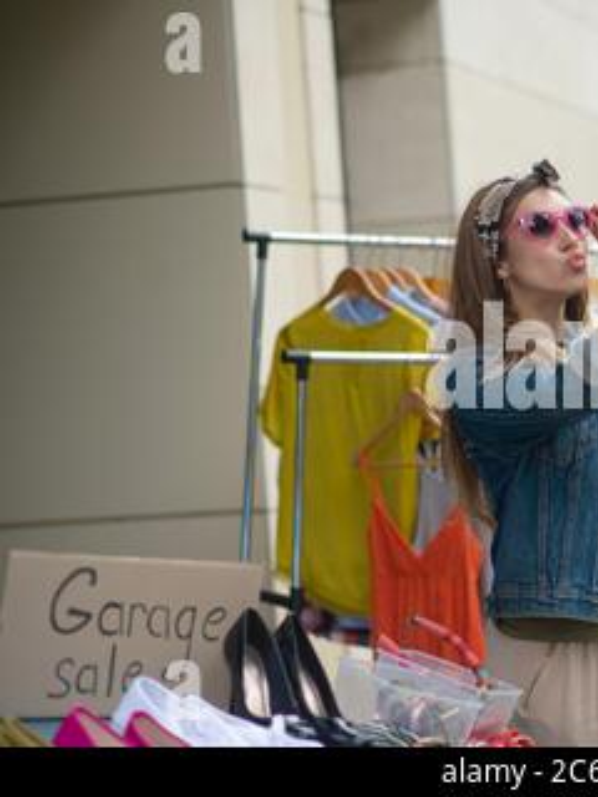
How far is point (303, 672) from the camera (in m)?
8.922
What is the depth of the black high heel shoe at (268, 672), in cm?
889.8
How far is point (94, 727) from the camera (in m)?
6.738
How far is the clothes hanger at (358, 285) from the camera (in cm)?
1187.5
